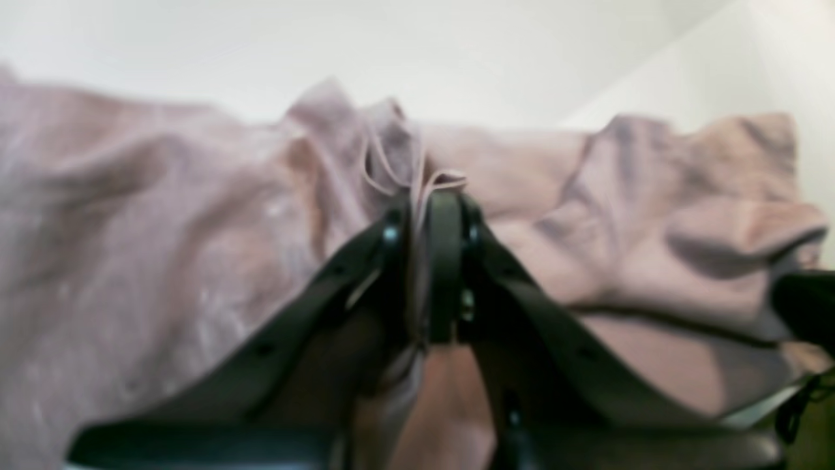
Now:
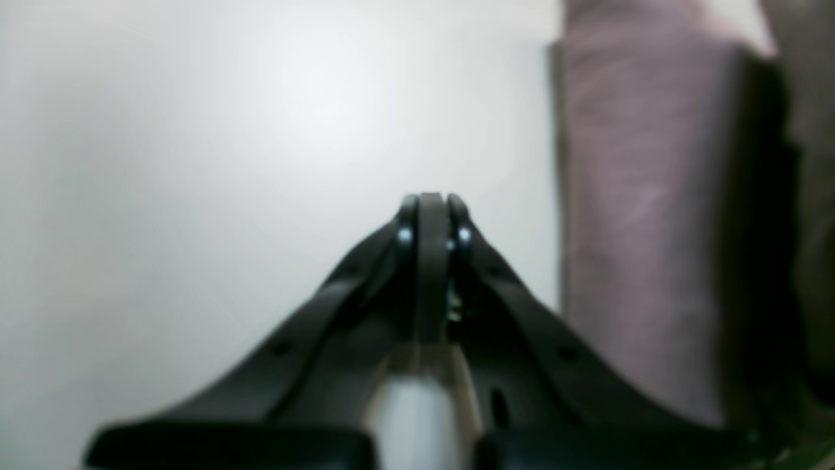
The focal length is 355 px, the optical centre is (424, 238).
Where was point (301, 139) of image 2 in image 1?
out of view
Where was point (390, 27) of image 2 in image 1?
out of view
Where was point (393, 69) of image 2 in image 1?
out of view
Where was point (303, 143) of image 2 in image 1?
out of view
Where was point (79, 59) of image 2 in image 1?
out of view
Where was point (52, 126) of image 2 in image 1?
out of view
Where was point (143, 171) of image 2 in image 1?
out of view
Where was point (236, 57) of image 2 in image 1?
out of view
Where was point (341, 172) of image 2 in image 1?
out of view
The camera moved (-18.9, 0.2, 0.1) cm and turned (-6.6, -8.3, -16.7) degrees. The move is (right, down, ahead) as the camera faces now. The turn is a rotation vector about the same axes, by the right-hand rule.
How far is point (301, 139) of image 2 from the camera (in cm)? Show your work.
Same point in image 1: out of view, so can't triangulate
Estimated depth ≈ 11.9 cm
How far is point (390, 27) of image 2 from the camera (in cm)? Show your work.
Same point in image 1: out of view, so can't triangulate
Estimated depth ≈ 13.0 cm
